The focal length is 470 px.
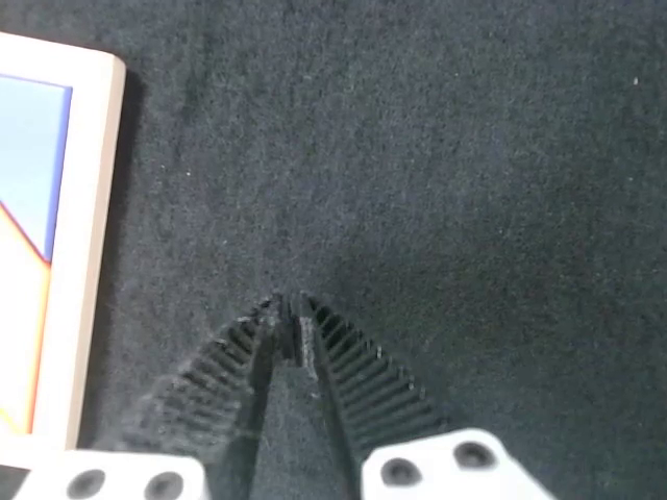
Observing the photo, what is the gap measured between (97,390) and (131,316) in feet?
0.083

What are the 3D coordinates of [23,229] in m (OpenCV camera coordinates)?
(-0.082, -0.004, 0.128)

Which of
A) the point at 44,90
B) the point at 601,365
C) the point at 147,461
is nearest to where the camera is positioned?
the point at 147,461

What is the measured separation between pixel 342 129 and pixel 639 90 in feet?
0.291

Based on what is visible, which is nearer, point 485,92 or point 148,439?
point 148,439

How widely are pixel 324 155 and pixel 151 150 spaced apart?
0.051 meters

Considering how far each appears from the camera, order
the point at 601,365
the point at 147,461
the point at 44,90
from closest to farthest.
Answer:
the point at 147,461
the point at 44,90
the point at 601,365

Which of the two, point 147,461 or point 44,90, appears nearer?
point 147,461

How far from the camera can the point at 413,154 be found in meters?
0.141

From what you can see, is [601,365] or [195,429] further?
[601,365]

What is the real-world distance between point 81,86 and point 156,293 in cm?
6.1

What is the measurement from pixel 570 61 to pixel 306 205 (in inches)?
3.47

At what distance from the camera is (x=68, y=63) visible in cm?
12.7

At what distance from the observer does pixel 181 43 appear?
0.449ft

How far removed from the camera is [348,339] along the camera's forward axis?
0.110 meters

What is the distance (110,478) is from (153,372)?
7.5 cm

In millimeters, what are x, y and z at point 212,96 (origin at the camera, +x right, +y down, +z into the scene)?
(-34, -43, 138)

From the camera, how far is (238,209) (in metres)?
0.141

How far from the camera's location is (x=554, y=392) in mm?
147

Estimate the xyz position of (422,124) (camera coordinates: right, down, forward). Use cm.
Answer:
(2.8, -3.5, 14.0)

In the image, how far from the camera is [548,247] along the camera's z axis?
0.144 m

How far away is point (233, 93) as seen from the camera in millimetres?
138

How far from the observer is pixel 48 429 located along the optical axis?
0.134 m
